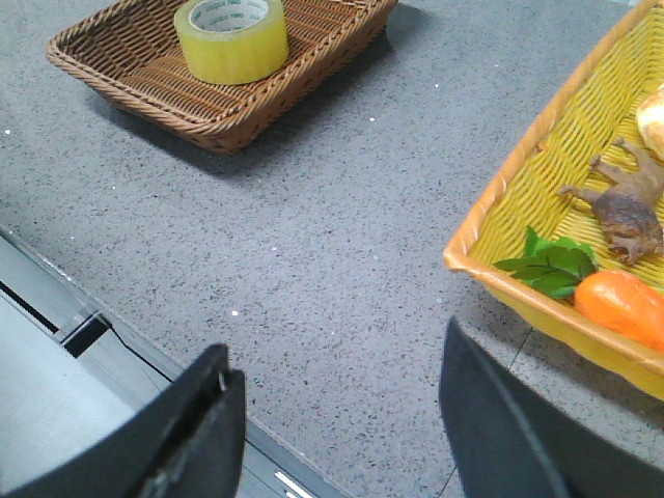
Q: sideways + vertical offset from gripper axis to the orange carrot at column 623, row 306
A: 6.5 in to the right; 2.8 in down
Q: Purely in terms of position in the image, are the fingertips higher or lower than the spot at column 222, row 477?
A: higher
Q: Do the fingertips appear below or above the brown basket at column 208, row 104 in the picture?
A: below
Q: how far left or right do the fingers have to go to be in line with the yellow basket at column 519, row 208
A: 5.0 in to the right
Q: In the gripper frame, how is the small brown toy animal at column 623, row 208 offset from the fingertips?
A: 7.8 in to the right; 1.4 in down; 9.6 in forward
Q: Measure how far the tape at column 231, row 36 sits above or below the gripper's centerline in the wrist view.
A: 3.1 in up
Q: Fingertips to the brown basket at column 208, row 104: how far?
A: 17.5 in
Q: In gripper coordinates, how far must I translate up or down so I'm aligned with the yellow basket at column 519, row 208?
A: 1.3 in down
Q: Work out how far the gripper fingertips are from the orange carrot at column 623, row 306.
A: 9.7 in
